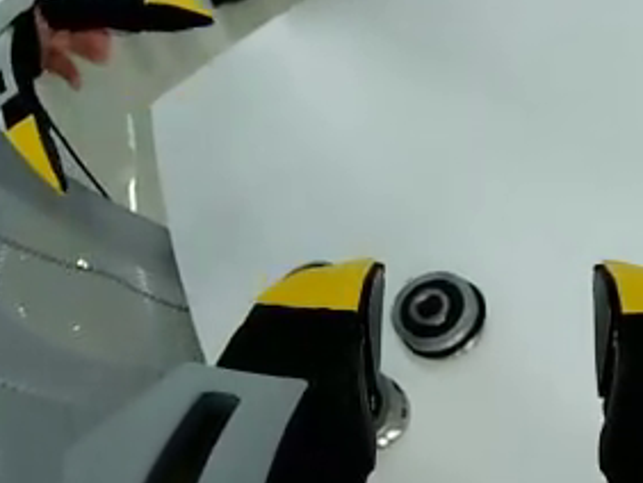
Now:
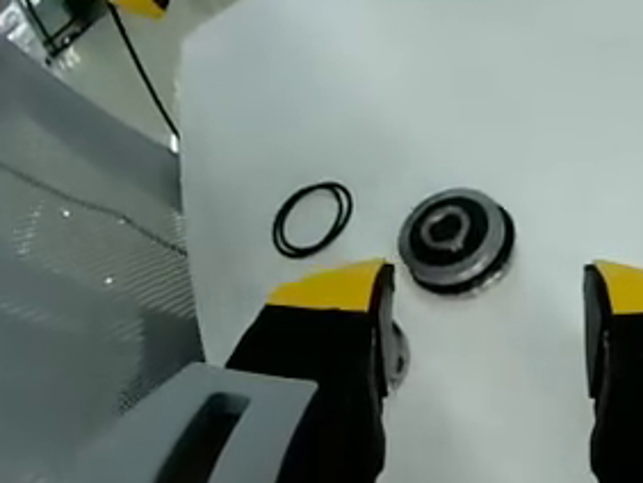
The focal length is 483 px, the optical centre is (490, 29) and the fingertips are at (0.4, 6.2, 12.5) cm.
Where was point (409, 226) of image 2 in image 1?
[398, 303]
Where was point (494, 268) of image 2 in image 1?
[473, 335]
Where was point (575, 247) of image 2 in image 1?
[549, 307]
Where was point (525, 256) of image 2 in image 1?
[501, 321]
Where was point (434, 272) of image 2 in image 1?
[422, 342]
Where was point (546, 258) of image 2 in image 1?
[523, 319]
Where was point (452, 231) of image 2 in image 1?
[435, 309]
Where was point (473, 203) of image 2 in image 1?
[450, 286]
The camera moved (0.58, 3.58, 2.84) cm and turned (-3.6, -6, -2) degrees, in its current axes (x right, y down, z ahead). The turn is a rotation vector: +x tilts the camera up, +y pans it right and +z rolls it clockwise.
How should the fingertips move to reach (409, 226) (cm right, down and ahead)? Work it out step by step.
Same point in image 1: (398, 303)
Lens distortion: too large to triangulate
Depth ≈ 17.4 cm
Right of the camera ≈ -3.1 cm
Down from the camera ≈ 7.7 cm
Offset = (right, down, depth) − fingertips = (-3.1, 7.7, 17.4) − (0.4, 6.2, 12.5) = (-3.5, 1.5, 4.9) cm
Between the fingers? no
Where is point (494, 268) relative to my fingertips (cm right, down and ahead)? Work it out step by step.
Same point in image 1: (473, 335)
Lens distortion: too large to triangulate
Depth ≈ 15.7 cm
Right of the camera ≈ 0.2 cm
Down from the camera ≈ 8.5 cm
Offset = (right, down, depth) − fingertips = (0.2, 8.5, 15.7) − (0.4, 6.2, 12.5) = (-0.2, 2.3, 3.2) cm
Between the fingers? no
